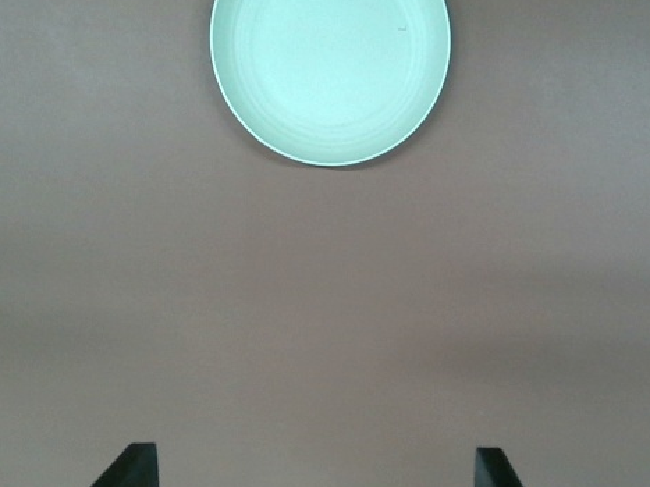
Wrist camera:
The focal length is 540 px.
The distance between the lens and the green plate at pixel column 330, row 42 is 20.9 in.
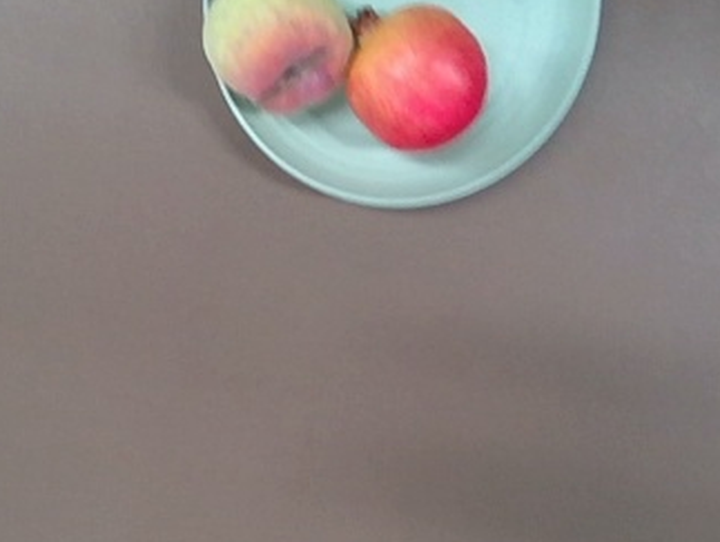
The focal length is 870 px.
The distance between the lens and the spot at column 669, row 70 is 21.4 in.
